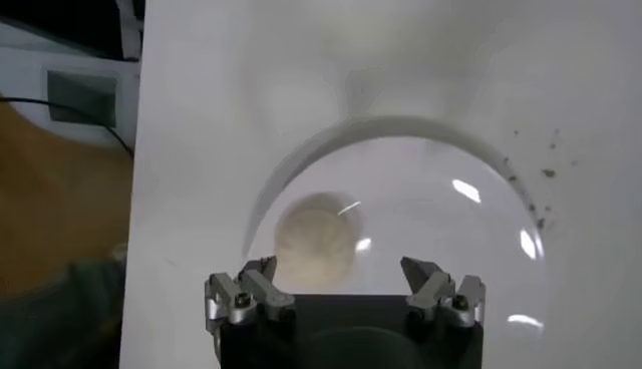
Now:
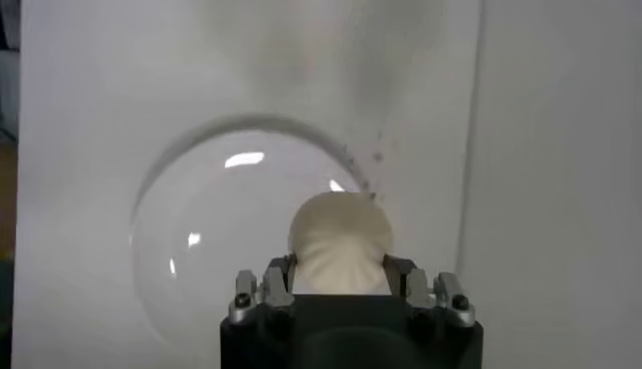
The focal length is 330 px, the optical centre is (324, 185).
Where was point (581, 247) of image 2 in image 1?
out of view
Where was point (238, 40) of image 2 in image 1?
[372, 60]
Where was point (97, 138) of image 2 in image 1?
[215, 171]
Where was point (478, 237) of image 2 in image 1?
out of view
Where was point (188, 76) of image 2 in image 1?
[314, 102]
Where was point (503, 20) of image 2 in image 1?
out of view
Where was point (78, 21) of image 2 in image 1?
[206, 44]
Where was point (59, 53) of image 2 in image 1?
[185, 79]
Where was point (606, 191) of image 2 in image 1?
out of view
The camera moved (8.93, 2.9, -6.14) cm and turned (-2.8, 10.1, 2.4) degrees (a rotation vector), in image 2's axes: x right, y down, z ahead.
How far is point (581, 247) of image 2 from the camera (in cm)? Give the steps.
In image 1: out of view, so can't triangulate
Depth ≈ 50.5 cm
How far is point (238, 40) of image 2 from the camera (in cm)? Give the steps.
In image 1: (372, 60)
Lens distortion: small
Without the rotation = (372, 60) rotated by (2.8, -10.1, -2.4) degrees = (308, 42)
Disparity in x = 308 - 238 = 70 px
Pixels from centre = 308 - 324 = -16 px
Depth = (focal length * move right - pixels from centre * move ahead) / disparity = (330 * 8.93 - (-16) * (-6.14)) / 70 = (2946.9 - 98.24) / 70 = 2848.66 / 70 = 40.7 cm
